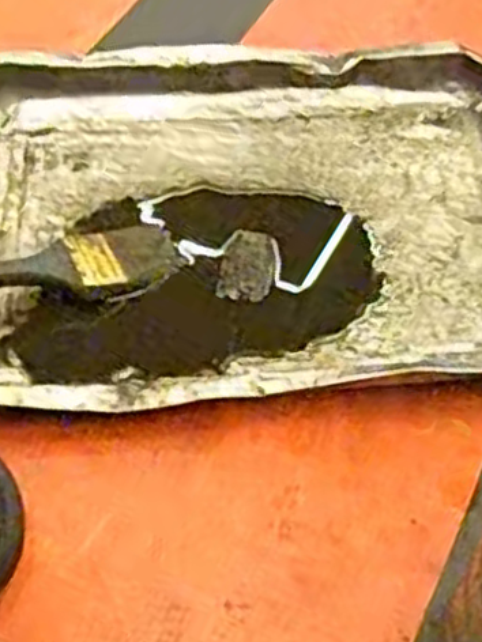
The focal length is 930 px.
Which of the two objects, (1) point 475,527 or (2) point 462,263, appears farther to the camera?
(2) point 462,263

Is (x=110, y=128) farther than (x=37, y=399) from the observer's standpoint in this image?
Yes

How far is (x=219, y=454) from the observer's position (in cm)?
52.9

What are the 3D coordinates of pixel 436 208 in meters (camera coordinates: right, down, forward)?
(0.132, -0.076, 0.635)

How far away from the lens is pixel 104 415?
1.784 ft

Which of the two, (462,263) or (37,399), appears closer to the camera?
(37,399)

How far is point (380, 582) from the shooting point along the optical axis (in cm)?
47.6

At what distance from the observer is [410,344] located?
0.568 meters

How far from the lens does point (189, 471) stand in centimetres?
52.3

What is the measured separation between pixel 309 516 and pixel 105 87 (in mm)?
368

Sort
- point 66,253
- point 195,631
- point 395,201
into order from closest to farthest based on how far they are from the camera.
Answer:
1. point 195,631
2. point 66,253
3. point 395,201

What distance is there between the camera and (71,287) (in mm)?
573

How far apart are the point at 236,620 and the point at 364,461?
116 millimetres

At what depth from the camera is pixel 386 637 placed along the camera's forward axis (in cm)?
45.8

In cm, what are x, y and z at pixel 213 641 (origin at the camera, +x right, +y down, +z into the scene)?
(-1.4, 16.2, 46.0)

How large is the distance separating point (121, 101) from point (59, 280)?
174mm

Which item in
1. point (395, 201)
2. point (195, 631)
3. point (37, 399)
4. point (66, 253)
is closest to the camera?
point (195, 631)

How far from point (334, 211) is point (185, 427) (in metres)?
0.198

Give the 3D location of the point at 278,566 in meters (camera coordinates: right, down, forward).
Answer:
(0.020, 0.131, 0.486)

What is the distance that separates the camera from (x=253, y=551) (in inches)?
19.32

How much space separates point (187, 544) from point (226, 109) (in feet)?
1.090

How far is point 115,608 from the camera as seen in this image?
47.2 centimetres

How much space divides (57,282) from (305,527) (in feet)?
0.700
